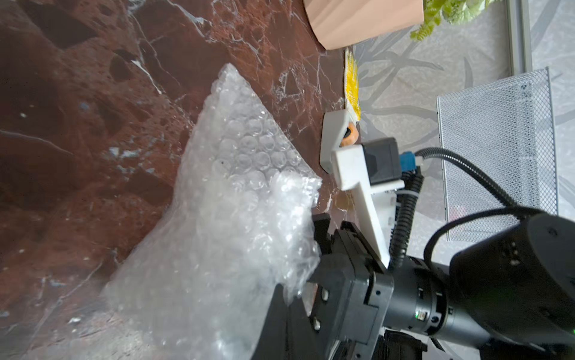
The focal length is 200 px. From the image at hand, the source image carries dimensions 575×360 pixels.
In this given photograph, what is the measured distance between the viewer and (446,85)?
566 mm

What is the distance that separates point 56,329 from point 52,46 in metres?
0.158

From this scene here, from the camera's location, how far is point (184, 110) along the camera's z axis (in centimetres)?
18.5

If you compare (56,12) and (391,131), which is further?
(391,131)

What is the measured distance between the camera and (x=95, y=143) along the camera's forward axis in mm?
135

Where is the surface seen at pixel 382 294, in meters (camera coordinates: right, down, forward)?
(0.061, 0.068, 0.127)

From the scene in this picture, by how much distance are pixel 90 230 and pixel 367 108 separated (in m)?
0.740

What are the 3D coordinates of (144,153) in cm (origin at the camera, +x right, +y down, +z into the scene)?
(-11.1, -1.8, 15.8)

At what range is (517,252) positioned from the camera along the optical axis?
111 mm

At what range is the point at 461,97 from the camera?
51.0cm

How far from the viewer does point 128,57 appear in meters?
0.153

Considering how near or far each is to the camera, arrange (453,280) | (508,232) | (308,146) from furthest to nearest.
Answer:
(308,146) → (453,280) → (508,232)

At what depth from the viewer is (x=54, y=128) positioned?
0.121 m

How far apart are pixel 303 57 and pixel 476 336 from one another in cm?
40.6

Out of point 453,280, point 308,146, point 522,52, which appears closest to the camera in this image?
point 453,280

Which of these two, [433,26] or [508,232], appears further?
[433,26]

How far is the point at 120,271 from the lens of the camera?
13.7 cm

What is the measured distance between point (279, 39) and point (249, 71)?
101 millimetres

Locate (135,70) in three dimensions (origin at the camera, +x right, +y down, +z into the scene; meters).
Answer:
(-0.117, -0.078, 0.156)

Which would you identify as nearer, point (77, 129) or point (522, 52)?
point (77, 129)

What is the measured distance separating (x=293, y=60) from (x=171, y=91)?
233 mm

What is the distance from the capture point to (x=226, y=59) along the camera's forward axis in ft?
0.752

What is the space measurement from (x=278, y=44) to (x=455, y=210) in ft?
1.808
